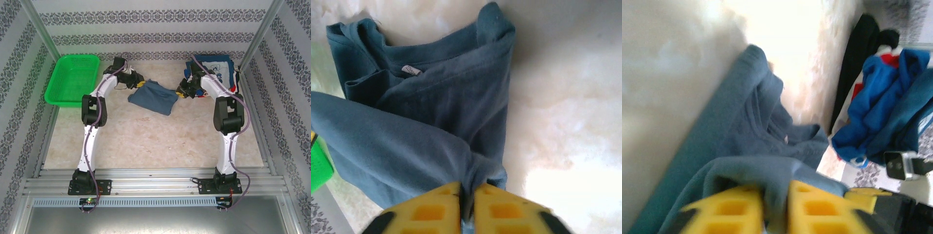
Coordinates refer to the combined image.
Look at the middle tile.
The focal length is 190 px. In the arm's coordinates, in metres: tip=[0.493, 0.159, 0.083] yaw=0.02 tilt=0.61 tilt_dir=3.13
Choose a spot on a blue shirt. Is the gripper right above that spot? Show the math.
Blue shirt: pixel (442, 97)
Going straight down, the gripper lands at: (520, 132)
Error right in the picture ≈ -0.059 m
Error up in the picture ≈ 0.023 m
Picture right, in the arm's axes = (cos(yaw), sin(yaw)) = (cos(0.02), sin(0.02)) = (1.000, 0.020)
Picture up, in the arm's axes = (-sin(yaw), cos(yaw)) = (-0.020, 1.000)
Move = error right · picture right + error up · picture up = -0.059 · (1.000, 0.020) + 0.023 · (-0.020, 1.000) = (-0.059, 0.022) m
New position = tip + move = (0.493, 0.159) + (-0.059, 0.022) = (0.434, 0.181) m
Distance to move = √((-0.059)² + 0.022²) = 0.063 m
Lined up (within 0.02 m)? 0.063 ≥ 0.02, so no
